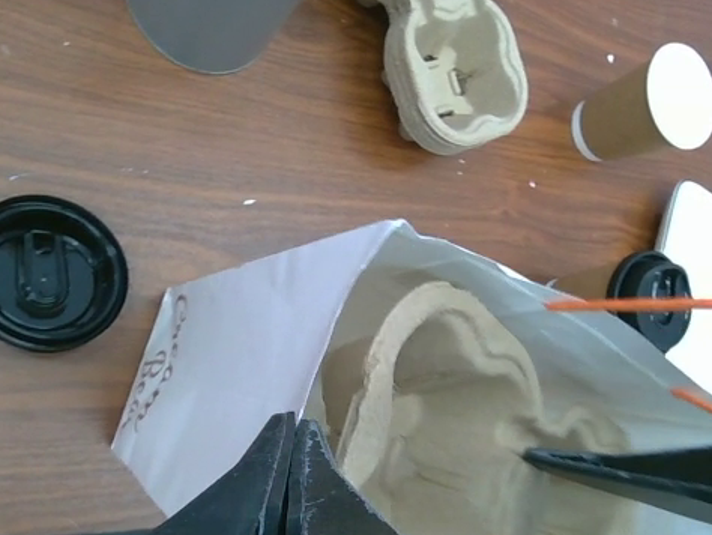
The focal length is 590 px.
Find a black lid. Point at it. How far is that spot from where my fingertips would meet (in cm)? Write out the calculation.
Where the fingertips would meet: pixel (295, 430), depth ≈ 14.8 cm
Black lid: pixel (42, 269), depth ≈ 34.2 cm
Ahead = object depth − fingertip depth = 34.2 − 14.8 = 19.4 cm
Right of the fingertips ≈ -16.0 cm
Down from the fingertips ≈ -6.2 cm
Straight-line distance = √(ahead² + right² + down²) = √(19.4² + (-16.0)² + (-6.2)²) = 25.9 cm
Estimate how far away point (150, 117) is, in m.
0.390
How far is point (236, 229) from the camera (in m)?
0.416
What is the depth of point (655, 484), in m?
0.172
